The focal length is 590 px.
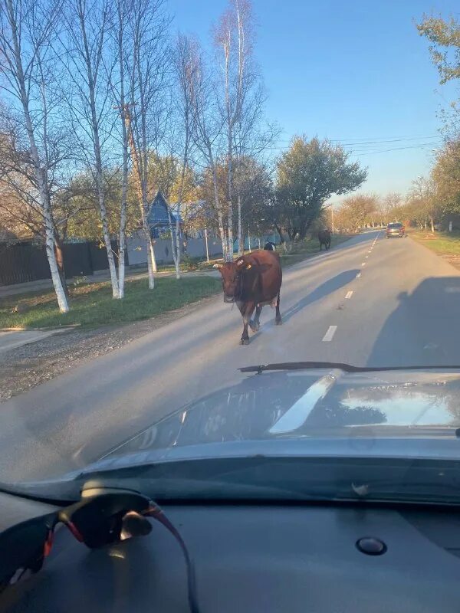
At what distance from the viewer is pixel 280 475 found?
238 cm

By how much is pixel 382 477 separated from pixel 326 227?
239 ft

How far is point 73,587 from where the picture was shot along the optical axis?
190 cm

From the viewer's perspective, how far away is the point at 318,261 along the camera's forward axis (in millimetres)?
32781

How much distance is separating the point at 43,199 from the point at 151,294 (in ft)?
18.4

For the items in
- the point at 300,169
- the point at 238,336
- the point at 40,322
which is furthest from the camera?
the point at 300,169

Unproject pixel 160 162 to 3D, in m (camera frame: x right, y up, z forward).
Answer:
(-3.08, 6.38, 26.11)

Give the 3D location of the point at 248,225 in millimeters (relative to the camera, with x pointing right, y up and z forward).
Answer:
(1227, 5508, 40062)

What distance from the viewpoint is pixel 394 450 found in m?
2.35

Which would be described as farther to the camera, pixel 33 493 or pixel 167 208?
pixel 167 208

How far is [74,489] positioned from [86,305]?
669 inches

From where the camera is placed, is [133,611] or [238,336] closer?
[133,611]

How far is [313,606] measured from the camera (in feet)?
5.77

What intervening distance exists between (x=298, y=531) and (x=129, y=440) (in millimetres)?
1362

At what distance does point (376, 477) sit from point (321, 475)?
21 centimetres

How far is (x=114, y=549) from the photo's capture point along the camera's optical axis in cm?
203

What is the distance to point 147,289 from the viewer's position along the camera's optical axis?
23406mm

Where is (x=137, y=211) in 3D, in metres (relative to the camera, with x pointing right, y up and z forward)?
(-4.66, 4.81, 29.66)

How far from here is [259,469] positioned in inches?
95.3

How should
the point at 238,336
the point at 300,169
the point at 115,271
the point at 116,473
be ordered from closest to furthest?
the point at 116,473 → the point at 238,336 → the point at 115,271 → the point at 300,169

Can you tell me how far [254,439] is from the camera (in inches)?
107

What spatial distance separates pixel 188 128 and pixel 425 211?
176 ft

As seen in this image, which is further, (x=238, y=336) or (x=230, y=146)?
(x=230, y=146)
